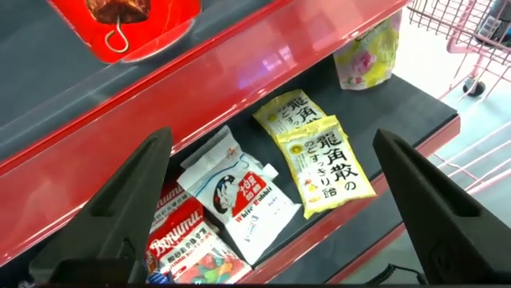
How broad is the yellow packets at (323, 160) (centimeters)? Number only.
12.4
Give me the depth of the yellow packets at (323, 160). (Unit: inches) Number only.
20.5
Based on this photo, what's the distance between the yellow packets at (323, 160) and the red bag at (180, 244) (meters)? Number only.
0.314
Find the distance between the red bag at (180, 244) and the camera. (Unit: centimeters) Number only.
48.0
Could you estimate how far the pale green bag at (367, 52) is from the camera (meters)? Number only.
0.565
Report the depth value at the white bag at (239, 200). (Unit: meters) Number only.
0.500
